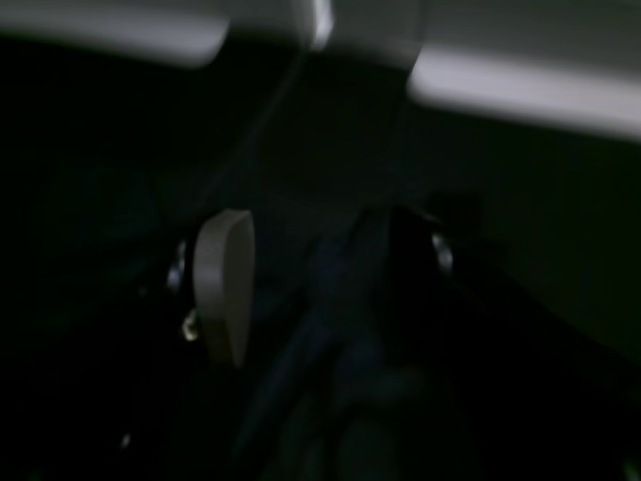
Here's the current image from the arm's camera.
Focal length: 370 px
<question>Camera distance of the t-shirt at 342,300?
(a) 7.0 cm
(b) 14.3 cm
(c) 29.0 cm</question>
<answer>c</answer>
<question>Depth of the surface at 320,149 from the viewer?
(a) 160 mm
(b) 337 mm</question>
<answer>b</answer>
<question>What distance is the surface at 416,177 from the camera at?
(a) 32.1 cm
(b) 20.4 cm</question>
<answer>a</answer>
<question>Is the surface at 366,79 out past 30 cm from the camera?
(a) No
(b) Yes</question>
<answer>b</answer>
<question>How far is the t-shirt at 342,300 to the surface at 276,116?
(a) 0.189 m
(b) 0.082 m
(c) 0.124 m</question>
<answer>a</answer>
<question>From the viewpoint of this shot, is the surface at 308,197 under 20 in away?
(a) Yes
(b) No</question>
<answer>a</answer>
